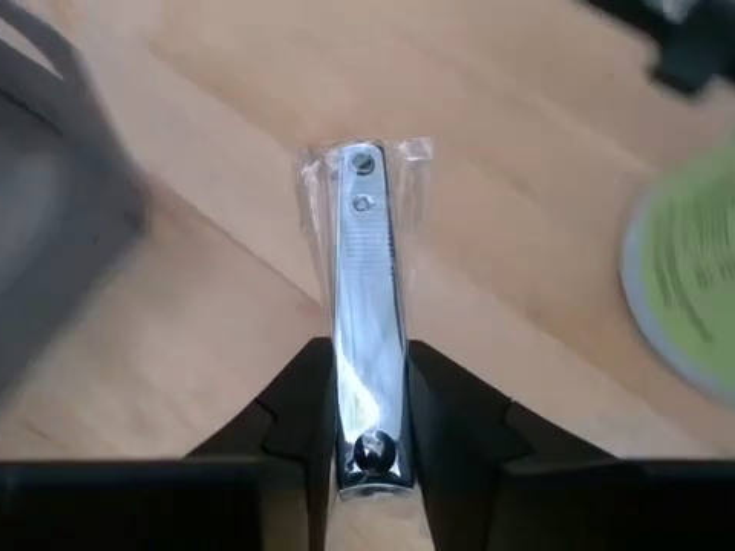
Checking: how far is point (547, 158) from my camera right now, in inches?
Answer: 8.9
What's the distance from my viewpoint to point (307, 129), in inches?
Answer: 8.7
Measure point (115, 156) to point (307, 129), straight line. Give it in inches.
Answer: 3.3
